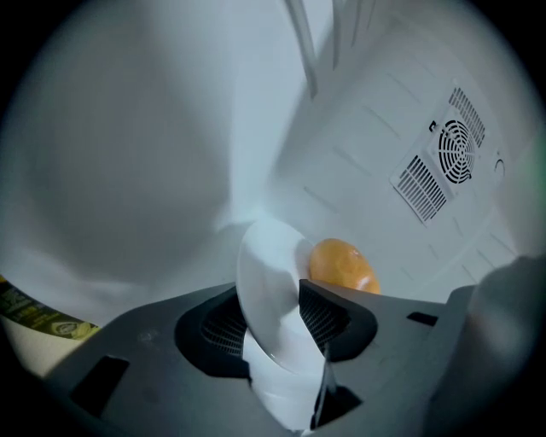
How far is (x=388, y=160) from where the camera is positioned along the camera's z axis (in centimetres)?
10.5

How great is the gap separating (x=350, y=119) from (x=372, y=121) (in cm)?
2.4

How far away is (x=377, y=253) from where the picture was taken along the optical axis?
15.8 centimetres

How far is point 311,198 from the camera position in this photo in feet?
0.518

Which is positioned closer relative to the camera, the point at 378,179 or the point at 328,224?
the point at 378,179

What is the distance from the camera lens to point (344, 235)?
0.542 ft

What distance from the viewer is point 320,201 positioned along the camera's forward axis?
156 millimetres

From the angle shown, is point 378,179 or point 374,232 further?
point 374,232

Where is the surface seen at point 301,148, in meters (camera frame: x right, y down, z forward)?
(0.029, -0.077, 0.132)

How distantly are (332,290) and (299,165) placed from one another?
130mm

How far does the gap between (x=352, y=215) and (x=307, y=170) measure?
80 millimetres

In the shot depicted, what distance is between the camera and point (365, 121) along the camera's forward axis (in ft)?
0.319

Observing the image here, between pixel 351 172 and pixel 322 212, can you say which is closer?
pixel 351 172

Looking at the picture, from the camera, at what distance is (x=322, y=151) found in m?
0.128

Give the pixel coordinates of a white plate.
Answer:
(268, 281)

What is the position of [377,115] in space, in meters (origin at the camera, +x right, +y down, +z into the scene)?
(0.104, -0.103, 0.089)

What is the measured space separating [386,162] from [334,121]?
71 mm

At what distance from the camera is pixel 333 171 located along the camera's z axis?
0.134 m
